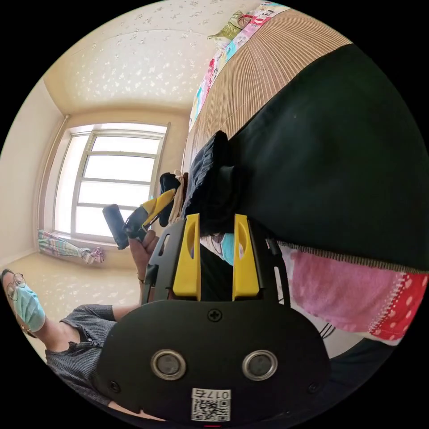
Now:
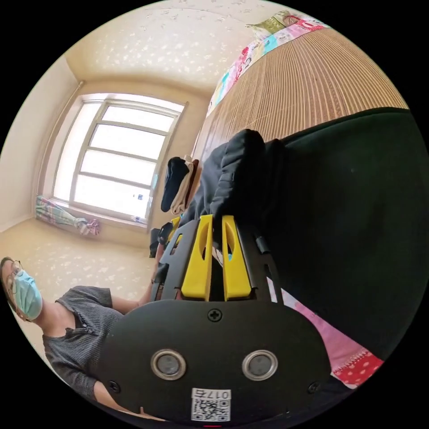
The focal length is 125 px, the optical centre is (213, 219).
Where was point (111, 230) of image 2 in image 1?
[116, 256]
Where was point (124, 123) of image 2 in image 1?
[114, 151]
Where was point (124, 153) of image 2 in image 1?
[117, 180]
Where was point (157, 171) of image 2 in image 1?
[152, 193]
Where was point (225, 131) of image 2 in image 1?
[205, 139]
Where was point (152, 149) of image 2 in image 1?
[144, 172]
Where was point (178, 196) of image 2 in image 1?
[174, 209]
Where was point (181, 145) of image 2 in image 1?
[170, 163]
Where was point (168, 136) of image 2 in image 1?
[157, 158]
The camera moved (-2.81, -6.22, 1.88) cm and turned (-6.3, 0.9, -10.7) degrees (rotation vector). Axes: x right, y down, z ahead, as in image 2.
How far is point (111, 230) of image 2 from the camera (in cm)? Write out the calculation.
Same point in image 1: (116, 256)
Lens distortion: too large to triangulate
Estimated depth ~ 157.4 cm
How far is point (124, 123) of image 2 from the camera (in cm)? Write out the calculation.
Same point in image 1: (114, 151)
Lens distortion: too large to triangulate
Estimated depth ~ 145.7 cm
